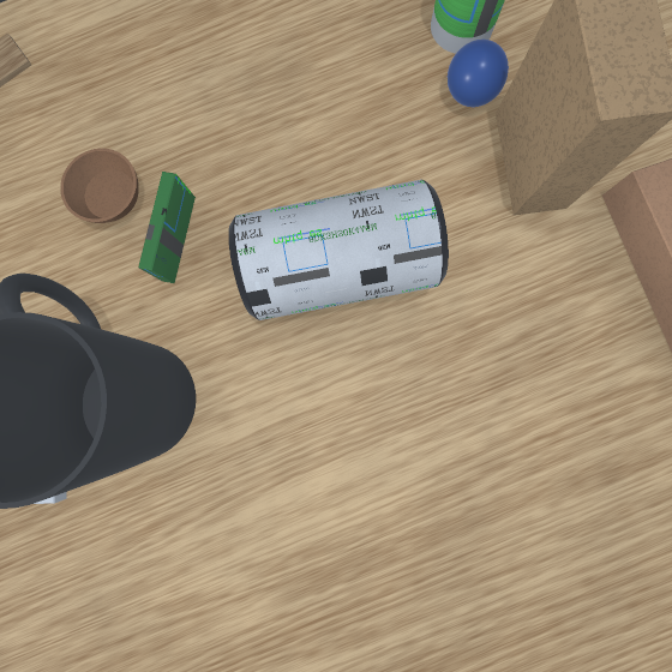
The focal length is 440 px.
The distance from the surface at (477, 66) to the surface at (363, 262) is 0.156m.
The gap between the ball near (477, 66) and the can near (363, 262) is 0.077m.
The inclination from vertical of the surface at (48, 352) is 1°.
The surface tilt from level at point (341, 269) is 36°.
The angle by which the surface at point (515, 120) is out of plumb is 0°.
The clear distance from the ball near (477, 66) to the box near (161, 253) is 0.193m.
